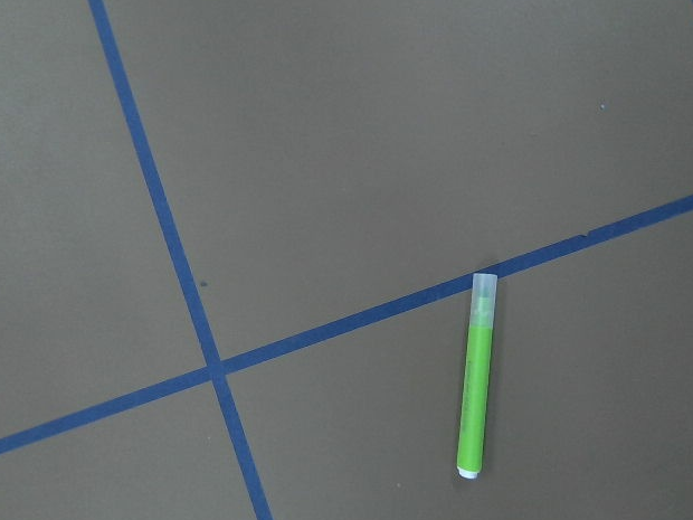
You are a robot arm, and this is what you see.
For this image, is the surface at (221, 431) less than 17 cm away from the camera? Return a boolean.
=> false
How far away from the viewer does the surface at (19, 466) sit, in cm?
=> roughly 36.1 cm
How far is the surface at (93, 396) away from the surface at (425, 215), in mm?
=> roughly 264 mm
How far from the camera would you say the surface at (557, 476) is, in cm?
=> roughly 35.0 cm
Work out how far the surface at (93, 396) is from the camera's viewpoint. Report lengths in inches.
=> roughly 14.2 in
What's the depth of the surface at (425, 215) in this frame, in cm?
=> roughly 36.1 cm
